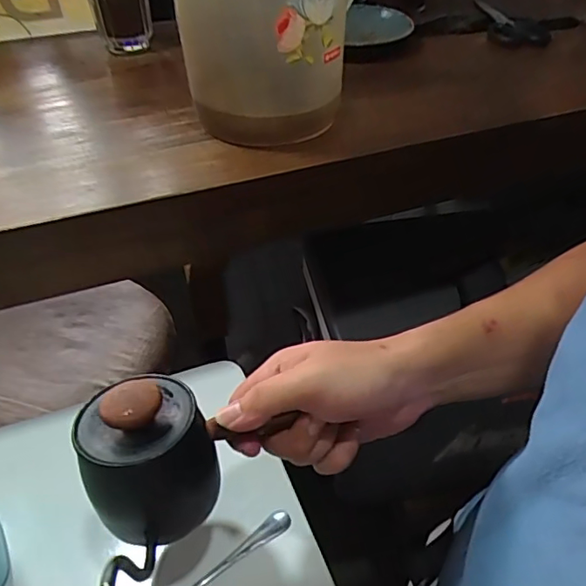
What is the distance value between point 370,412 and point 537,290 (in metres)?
0.145

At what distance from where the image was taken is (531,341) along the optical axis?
34.3cm

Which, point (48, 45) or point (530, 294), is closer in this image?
point (530, 294)

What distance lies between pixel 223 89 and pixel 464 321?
0.354 meters

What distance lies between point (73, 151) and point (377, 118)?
0.939 feet

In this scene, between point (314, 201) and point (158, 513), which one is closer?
point (158, 513)

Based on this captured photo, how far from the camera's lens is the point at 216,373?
526mm

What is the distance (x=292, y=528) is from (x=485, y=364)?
200mm

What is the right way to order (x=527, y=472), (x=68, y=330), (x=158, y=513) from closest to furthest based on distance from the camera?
1. (x=527, y=472)
2. (x=158, y=513)
3. (x=68, y=330)

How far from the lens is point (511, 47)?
666 millimetres

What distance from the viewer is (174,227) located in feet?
1.590

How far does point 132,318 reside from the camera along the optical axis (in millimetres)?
847

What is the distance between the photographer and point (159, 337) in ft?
2.638

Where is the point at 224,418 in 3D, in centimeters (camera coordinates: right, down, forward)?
(-3.9, 7.2, 31.3)

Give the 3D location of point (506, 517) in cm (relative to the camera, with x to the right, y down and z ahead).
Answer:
(11.3, 11.9, 28.0)

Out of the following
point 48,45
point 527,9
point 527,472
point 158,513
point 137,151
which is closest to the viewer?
point 527,472

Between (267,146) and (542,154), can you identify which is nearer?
(267,146)

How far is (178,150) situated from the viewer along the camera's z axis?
19.64 inches

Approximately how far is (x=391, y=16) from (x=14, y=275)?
540 millimetres

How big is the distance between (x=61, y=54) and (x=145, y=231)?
1.177ft

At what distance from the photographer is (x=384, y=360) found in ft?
1.033

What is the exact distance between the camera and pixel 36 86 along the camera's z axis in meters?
0.614

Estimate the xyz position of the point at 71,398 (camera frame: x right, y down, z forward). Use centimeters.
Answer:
(-29.8, 14.2, 73.6)
